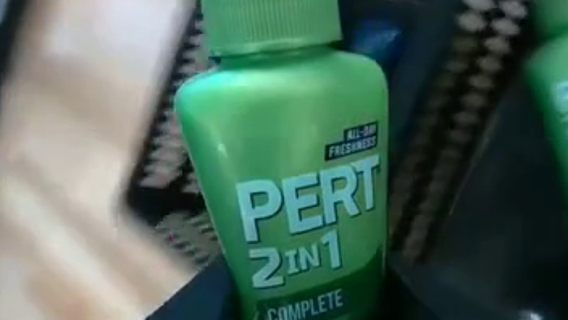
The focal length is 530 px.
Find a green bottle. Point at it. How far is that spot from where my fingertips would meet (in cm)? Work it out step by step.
Where the fingertips would meet: at (322, 285), depth ≈ 10.9 cm
Green bottle: at (281, 113), depth ≈ 7.9 cm
Ahead = object depth − fingertip depth = 7.9 − 10.9 = -3.0 cm
Right of the fingertips ≈ -0.9 cm
Down from the fingertips ≈ -3.1 cm
Total distance = √(ahead² + right² + down²) = √((-3.0)² + (-0.9)² + (-3.1)²) = 4.4 cm
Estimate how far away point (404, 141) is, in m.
0.176
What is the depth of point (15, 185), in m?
0.421
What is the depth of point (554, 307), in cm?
19.1
